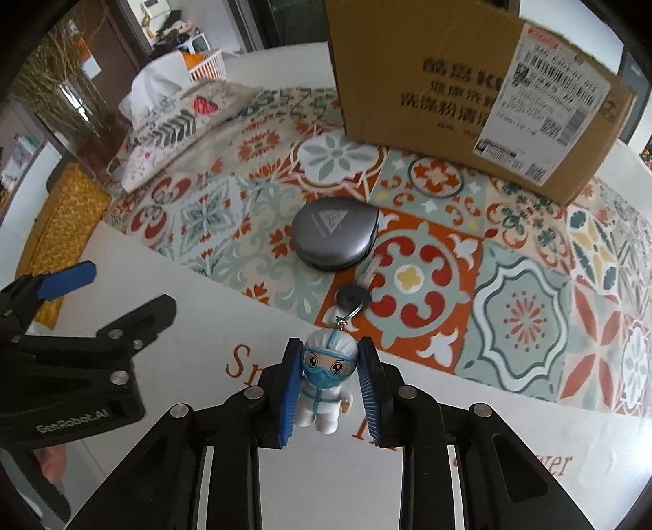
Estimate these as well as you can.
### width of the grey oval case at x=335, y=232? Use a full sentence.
The width across the grey oval case at x=335, y=232 works out to 5 cm.

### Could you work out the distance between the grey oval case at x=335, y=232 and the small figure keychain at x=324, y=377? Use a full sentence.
From the grey oval case at x=335, y=232 to the small figure keychain at x=324, y=377 it is 9 cm.

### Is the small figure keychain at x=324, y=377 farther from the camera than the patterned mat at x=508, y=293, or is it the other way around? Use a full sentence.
Seen from the camera, of the small figure keychain at x=324, y=377 and the patterned mat at x=508, y=293 the further one is the patterned mat.

